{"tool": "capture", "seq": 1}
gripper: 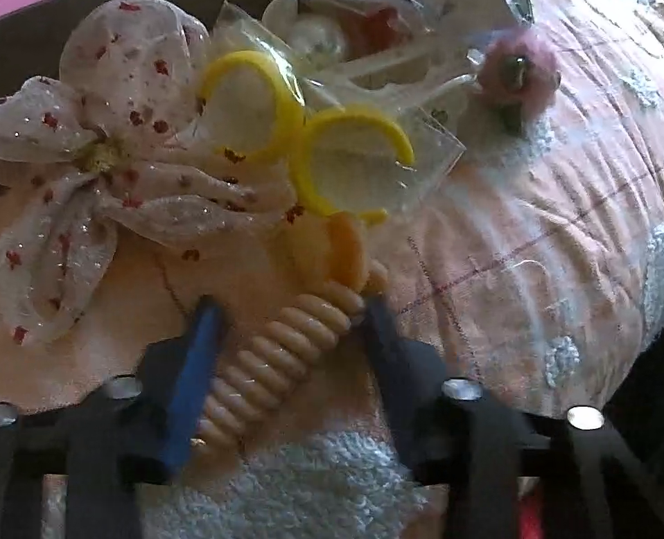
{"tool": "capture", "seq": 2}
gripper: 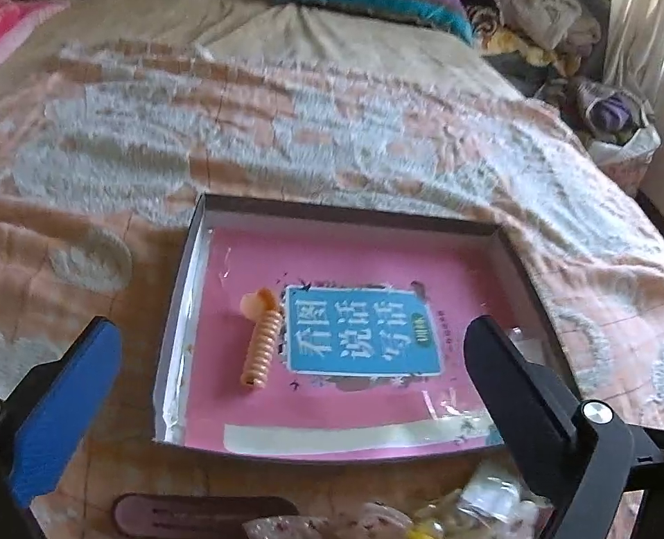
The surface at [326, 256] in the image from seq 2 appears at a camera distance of 385 millimetres.
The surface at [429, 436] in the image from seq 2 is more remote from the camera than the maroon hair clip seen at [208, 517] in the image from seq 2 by 69 millimetres.
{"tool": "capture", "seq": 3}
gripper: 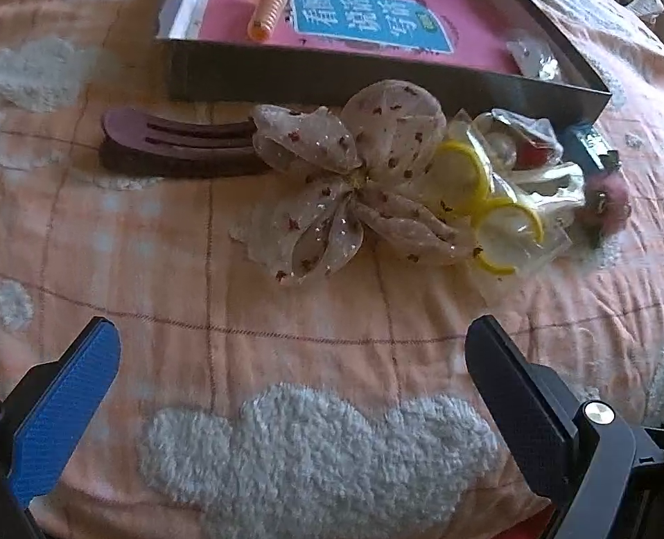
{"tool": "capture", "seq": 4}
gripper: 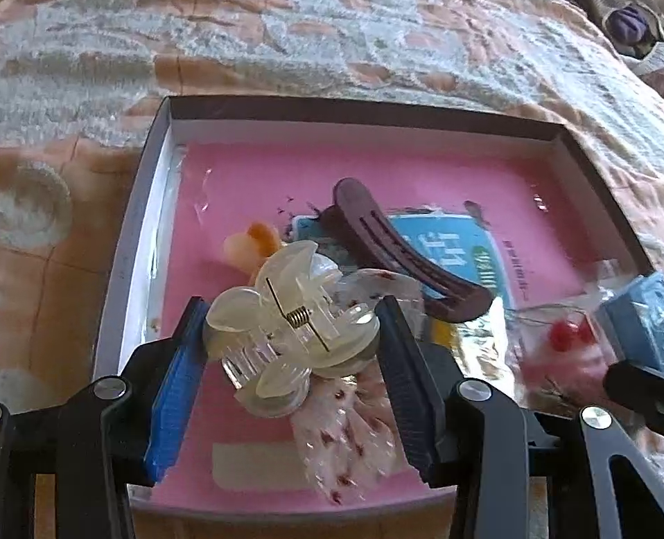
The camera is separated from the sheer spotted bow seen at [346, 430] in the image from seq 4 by 148 millimetres.
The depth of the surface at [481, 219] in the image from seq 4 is 263 millimetres.
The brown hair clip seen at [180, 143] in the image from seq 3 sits 190 millimetres from the camera.
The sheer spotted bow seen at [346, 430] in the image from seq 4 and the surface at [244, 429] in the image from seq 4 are 50 millimetres apart.
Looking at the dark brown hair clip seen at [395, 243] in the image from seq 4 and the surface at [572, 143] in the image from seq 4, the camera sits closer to the dark brown hair clip seen at [395, 243] in the image from seq 4.
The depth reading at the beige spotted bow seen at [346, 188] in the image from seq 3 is 183 millimetres.
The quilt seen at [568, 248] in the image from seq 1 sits 148 millimetres from the camera.
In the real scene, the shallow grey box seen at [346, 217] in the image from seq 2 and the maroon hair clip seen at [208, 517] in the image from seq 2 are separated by 278 millimetres, point to point.
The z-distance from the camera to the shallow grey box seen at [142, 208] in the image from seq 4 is 195 millimetres.
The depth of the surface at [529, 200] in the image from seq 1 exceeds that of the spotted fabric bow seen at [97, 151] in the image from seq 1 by 43 millimetres.
